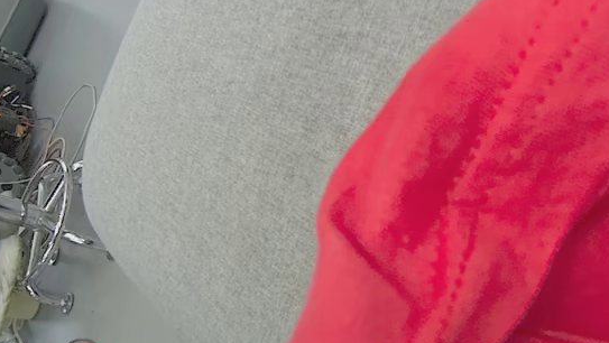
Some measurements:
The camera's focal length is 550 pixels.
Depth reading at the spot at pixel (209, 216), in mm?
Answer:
279 millimeters or so.
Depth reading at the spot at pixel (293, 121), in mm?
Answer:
239 millimeters or so.
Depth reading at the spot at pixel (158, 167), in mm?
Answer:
336 millimeters or so.
